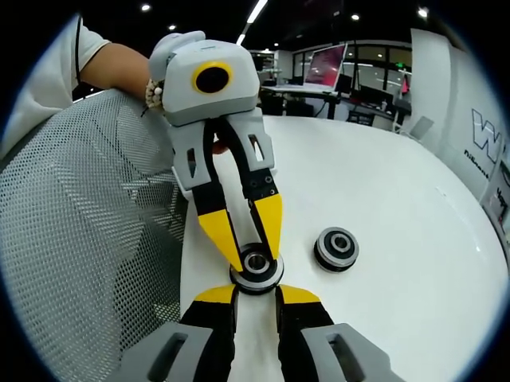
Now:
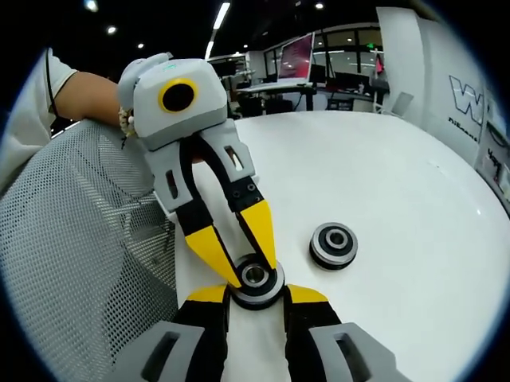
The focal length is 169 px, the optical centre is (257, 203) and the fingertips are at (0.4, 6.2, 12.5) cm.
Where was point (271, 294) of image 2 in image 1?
[268, 282]
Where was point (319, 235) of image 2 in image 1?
[324, 237]
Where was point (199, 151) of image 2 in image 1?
[223, 135]
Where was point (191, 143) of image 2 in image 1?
[216, 126]
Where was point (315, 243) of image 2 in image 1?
[320, 243]
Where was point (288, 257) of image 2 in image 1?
[292, 252]
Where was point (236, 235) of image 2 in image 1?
[244, 224]
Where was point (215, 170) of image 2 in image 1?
[236, 157]
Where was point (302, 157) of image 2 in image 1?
[319, 162]
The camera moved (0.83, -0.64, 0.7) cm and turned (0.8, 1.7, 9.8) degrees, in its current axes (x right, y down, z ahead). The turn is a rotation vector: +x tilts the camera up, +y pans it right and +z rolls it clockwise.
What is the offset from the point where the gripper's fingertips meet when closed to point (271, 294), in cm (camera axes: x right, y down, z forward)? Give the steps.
In image 1: (268, 282)
Lens distortion: too large to triangulate
Depth by eye ≈ 10.4 cm
Right of the camera ≈ 0.9 cm
Down from the camera ≈ 6.2 cm
Offset = (right, down, depth) − fingertips = (0.9, 6.2, 10.4) − (0.4, 6.2, 12.5) = (0.5, 0.0, -2.1) cm
Between the fingers? yes
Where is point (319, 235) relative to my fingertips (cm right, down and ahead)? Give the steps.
In image 1: (324, 237)
Lens distortion: small
Corrected for the turn = (324, 237) rotated by (-0.8, -1.7, -9.8) degrees = (323, 228)
Shift in y = 228 − 235 = -7 px, too small to triangulate
Depth by eye ≈ 13.7 cm
Right of the camera ≈ 5.3 cm
Down from the camera ≈ 2.8 cm
Offset = (right, down, depth) − fingertips = (5.3, 2.8, 13.7) − (0.4, 6.2, 12.5) = (4.9, -3.4, 1.2) cm
Between the fingers? no
